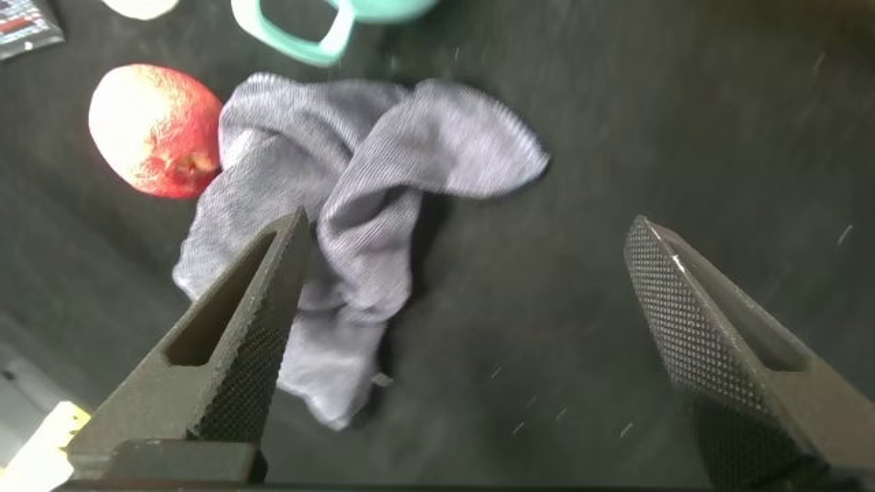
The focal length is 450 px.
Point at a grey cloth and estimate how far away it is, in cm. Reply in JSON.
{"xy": [338, 148], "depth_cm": 22.0}
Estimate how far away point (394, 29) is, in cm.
23.4
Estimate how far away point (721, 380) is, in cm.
8.6
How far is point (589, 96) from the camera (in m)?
0.209
